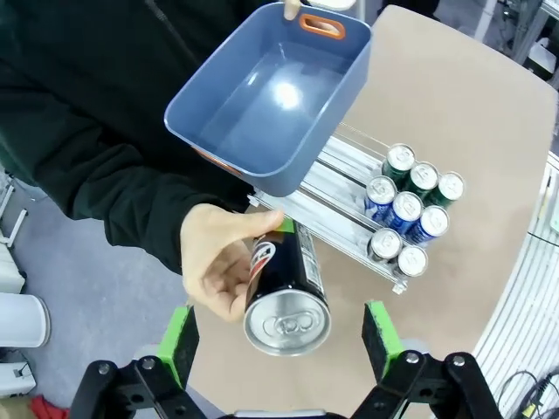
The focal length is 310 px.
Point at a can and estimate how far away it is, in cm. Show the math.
Pixel: (288, 320)
Endpoints: (247, 298), (320, 280)
Apparent size = sqrt((320 - 247)^2 + (298 - 280)^2) = 75 px
True size ≈ 4.7 cm
Distance from the camera = focal length * true size / apparent size = 310 * 4.7 / 75 = 19.4 cm
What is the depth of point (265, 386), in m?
0.602
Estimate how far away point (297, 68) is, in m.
0.490
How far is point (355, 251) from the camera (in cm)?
63.0
